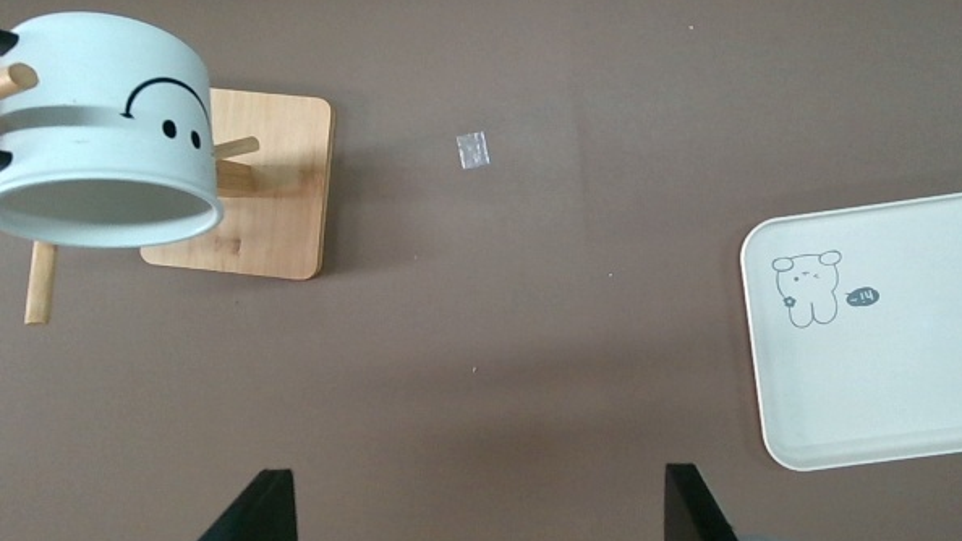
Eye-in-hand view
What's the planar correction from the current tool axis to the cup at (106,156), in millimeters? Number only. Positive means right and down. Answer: -166, -90
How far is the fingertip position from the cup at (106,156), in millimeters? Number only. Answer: 217
